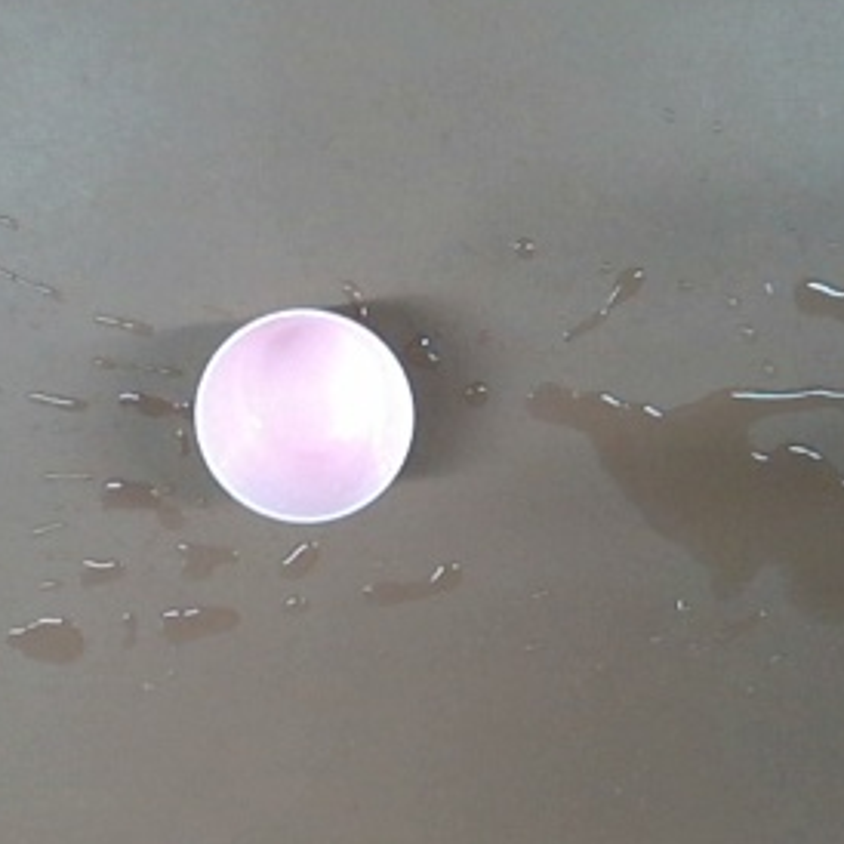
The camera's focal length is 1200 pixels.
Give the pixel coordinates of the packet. This photo doesn't show any packet.
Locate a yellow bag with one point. I don't see a yellow bag.
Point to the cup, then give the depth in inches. (306, 414), 19.7 inches
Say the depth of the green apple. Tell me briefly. No green apple in view, so I can't say.
